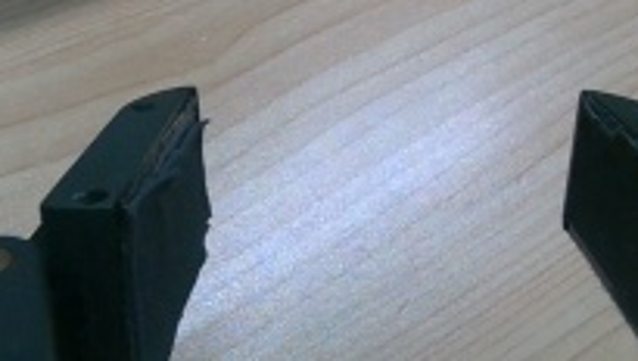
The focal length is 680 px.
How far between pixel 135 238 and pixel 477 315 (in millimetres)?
102

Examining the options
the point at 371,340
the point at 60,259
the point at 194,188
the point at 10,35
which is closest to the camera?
the point at 60,259

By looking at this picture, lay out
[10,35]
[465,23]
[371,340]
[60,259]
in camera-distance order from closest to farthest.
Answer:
[60,259], [371,340], [10,35], [465,23]

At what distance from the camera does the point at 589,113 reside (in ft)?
0.335

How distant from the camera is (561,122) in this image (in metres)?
0.189

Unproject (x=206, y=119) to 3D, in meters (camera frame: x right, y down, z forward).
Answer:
(-0.028, -0.015, 0.170)

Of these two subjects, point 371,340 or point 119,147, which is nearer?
point 119,147

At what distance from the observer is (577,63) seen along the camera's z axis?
0.201 metres

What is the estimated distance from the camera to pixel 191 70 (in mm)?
176

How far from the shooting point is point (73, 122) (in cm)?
16.4

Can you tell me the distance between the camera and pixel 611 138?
3.77 inches

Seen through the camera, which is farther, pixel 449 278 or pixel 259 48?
pixel 259 48

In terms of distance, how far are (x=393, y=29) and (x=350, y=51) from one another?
16mm

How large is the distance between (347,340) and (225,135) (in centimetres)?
5.8

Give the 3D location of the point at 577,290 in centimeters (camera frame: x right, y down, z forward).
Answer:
(6.4, 2.7, 16.6)

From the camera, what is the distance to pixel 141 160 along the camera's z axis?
8.5 centimetres

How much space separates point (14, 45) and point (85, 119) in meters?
0.029

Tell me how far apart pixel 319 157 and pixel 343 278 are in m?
0.032

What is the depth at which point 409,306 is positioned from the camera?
6.17 inches

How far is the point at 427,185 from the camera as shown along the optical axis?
17.3cm

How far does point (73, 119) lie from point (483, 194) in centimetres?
10.4

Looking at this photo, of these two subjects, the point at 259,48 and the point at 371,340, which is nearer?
the point at 371,340

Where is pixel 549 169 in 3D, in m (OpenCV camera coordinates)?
(0.063, -0.003, 0.181)
